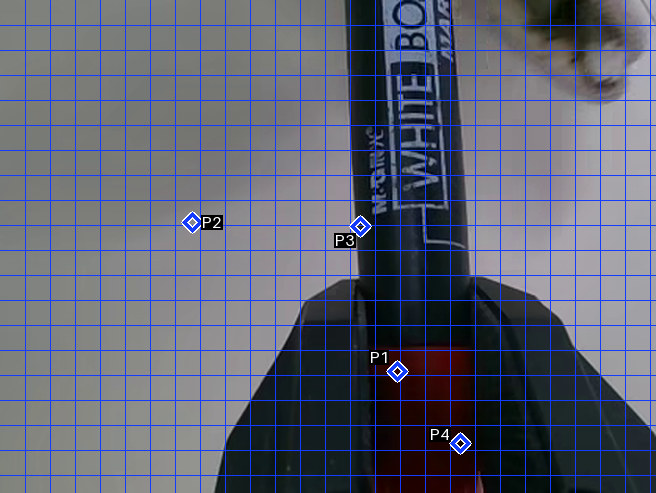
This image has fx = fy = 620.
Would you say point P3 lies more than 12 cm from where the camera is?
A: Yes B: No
B
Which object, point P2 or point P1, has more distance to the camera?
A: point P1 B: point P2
B
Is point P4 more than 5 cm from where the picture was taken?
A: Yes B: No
A
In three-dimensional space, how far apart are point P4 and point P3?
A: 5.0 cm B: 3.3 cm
B
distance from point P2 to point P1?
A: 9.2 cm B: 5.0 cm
A
